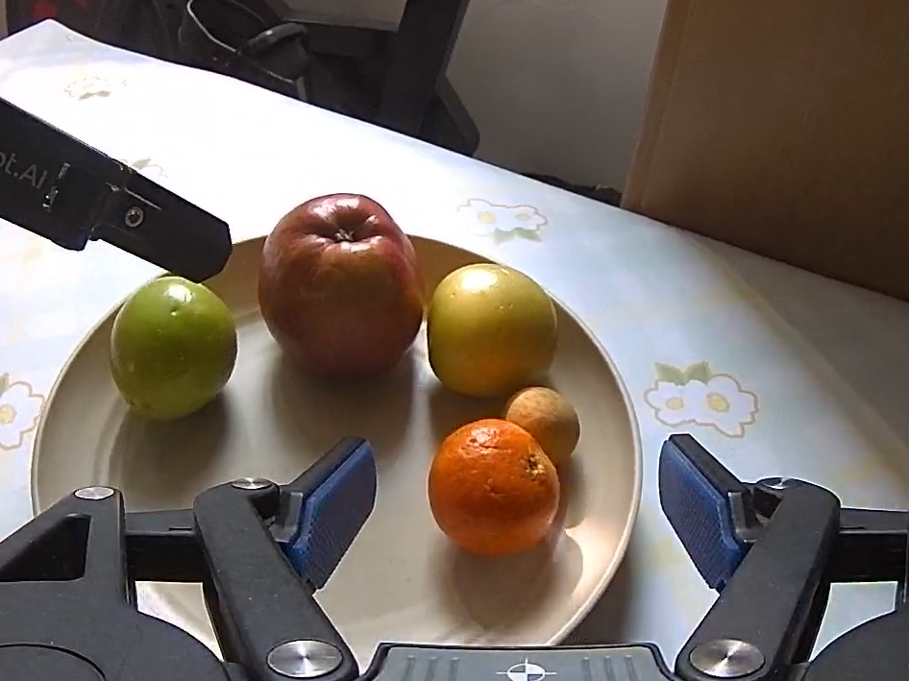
Suppose the image were accidentally flipped horizontally. Would the red apple at column 339, row 282 then show up to the right or left of the yellow fruit at column 537, row 408?
1. left 2. right

2. right

Suppose a robot must pull the green fruit at column 174, row 330, not push it, so it ends up further off-centre in the image. Which side of the green fruit at column 174, row 330 should the gripper hold, left or right?
1. left 2. right

1. left

